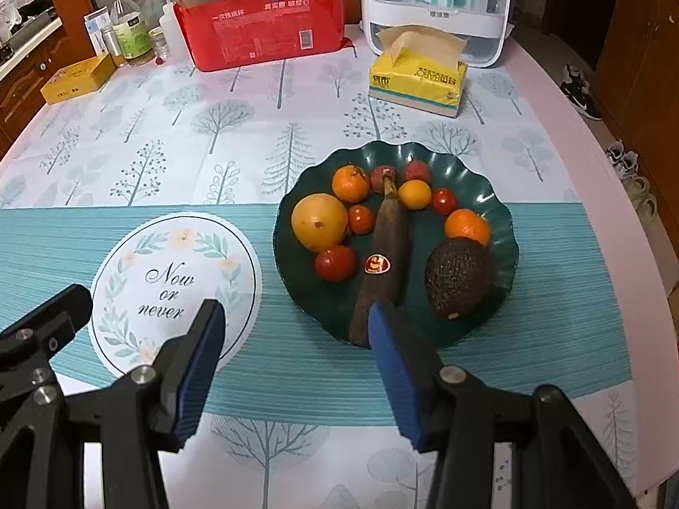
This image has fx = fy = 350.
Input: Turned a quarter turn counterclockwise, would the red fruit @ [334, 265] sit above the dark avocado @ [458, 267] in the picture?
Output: No
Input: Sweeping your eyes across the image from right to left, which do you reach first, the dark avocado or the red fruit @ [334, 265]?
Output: The dark avocado
